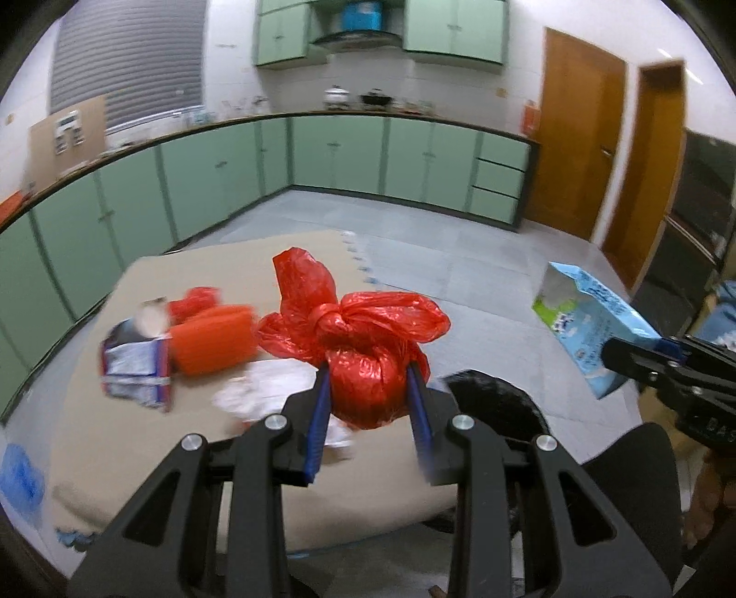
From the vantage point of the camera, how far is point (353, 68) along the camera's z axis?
2.109 m

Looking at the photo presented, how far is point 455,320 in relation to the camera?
1205mm

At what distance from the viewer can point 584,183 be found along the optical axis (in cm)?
198.2

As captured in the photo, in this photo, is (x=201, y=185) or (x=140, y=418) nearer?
(x=140, y=418)

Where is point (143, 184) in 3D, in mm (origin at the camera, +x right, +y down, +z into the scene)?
(-1318, -680, 1144)

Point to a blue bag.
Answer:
(19, 474)

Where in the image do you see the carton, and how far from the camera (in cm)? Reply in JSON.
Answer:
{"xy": [594, 322], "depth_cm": 14.2}

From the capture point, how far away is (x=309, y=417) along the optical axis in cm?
8.3

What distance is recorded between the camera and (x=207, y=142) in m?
1.462

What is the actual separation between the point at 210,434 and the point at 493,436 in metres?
0.297

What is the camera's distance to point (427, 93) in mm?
2068

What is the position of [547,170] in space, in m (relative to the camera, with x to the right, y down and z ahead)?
(1.684, -1.242, 2.092)

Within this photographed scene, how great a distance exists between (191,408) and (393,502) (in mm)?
248

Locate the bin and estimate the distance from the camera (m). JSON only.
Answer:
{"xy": [497, 400], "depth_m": 0.568}

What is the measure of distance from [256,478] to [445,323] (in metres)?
0.096

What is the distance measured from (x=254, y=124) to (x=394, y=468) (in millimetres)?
2415

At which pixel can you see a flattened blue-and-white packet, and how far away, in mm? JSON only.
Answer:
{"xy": [138, 368], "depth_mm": 258}

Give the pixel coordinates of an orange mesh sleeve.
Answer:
[211, 340]

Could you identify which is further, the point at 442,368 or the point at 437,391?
the point at 442,368

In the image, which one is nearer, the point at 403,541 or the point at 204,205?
the point at 403,541

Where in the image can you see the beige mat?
(138, 448)

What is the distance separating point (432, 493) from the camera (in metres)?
0.225

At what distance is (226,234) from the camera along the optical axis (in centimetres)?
179.4
